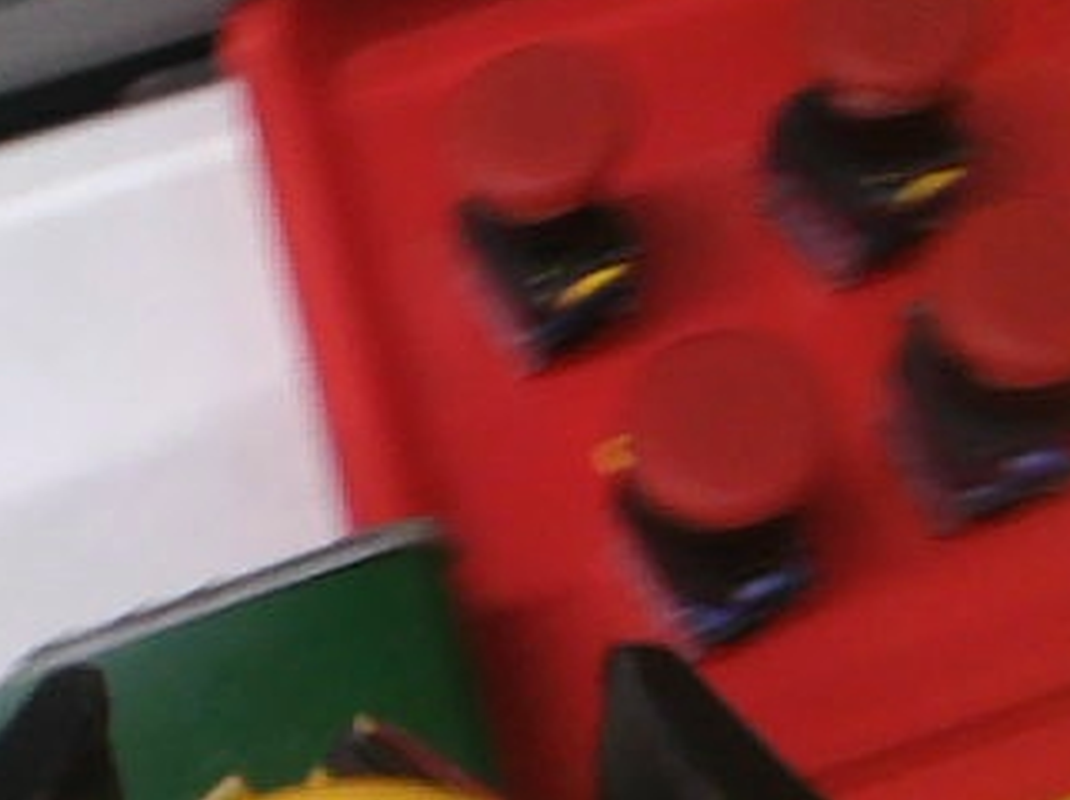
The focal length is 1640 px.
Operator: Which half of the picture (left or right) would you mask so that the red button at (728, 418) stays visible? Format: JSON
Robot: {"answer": "left"}
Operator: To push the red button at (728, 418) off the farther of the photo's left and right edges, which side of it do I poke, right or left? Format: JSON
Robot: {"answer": "right"}
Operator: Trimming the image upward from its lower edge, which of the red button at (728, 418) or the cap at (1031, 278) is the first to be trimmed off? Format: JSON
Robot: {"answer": "the red button"}
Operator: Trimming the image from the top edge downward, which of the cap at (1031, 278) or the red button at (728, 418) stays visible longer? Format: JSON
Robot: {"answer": "the red button"}
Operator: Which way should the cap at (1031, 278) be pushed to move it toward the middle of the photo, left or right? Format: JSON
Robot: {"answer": "left"}
